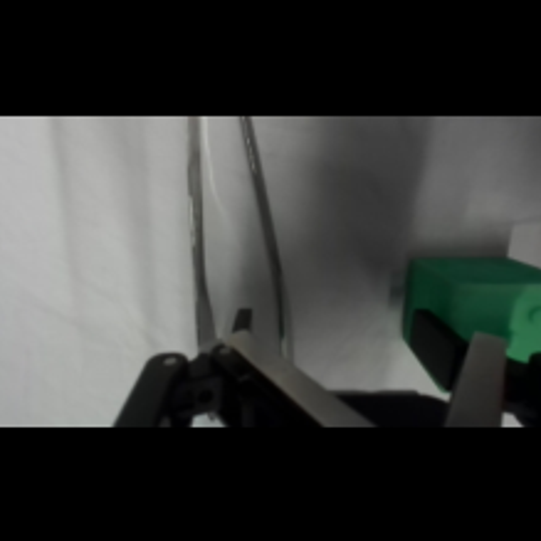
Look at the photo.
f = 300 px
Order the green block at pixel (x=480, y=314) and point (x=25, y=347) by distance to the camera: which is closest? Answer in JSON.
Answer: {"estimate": "green block at pixel (x=480, y=314)"}
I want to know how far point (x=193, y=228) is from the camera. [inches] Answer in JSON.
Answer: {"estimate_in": 7.3}
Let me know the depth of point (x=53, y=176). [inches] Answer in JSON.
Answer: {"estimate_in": 7.3}
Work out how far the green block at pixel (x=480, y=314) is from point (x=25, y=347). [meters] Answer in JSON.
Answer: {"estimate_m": 0.282}
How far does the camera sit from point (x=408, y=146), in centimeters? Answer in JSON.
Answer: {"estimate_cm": 16.3}
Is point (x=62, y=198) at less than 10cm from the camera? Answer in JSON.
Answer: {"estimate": false}
